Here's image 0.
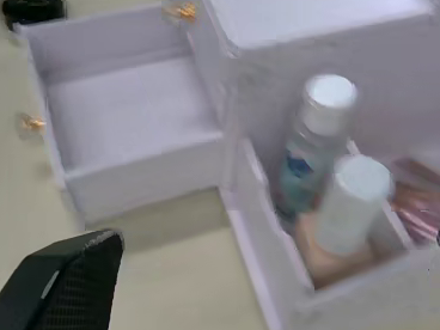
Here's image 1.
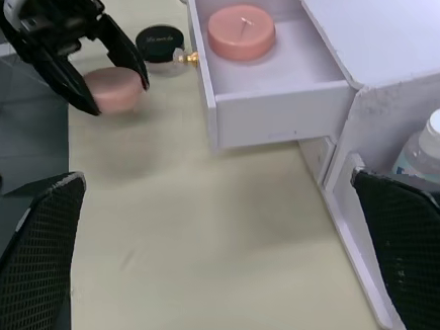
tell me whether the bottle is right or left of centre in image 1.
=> right
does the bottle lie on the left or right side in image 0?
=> right
